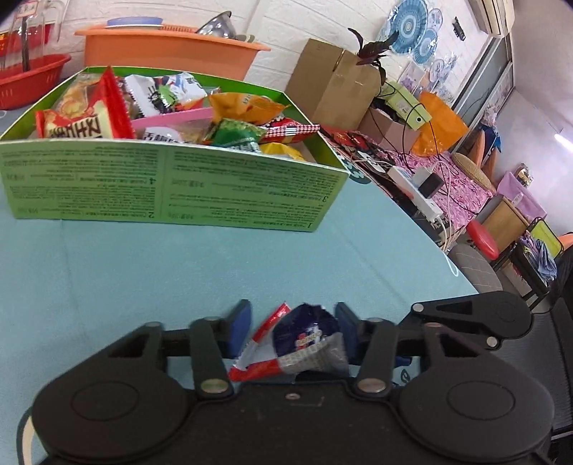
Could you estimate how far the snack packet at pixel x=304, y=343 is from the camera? approx. 0.111 m
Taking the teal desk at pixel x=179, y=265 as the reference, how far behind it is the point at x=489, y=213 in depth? approx. 1.843 m
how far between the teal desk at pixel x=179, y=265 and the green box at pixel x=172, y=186 approx. 0.053 m
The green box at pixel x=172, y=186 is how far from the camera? approx. 0.160 m
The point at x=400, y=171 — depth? approx. 0.678 m
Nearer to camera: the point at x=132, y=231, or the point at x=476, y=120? the point at x=132, y=231
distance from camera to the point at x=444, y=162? approx. 1.345 m
